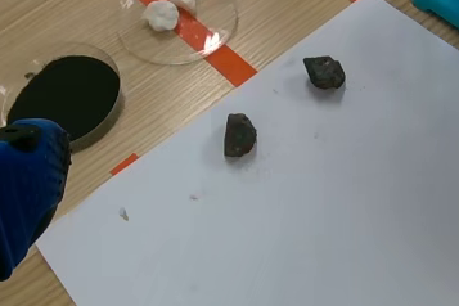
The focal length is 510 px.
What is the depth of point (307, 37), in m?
0.367
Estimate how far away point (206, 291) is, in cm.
27.9
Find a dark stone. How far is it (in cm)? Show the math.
Position in the image: (241, 133)
Edge pixels: (238, 156), (243, 115)
Span in the image = √((243 - 238)² + (156 - 115)²) = 41 px
True span ≈ 2.5 cm
Depth = focal length × true span / span in the image = 510 × 2.5 / 41 = 31.1 cm
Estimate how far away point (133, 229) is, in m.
0.300
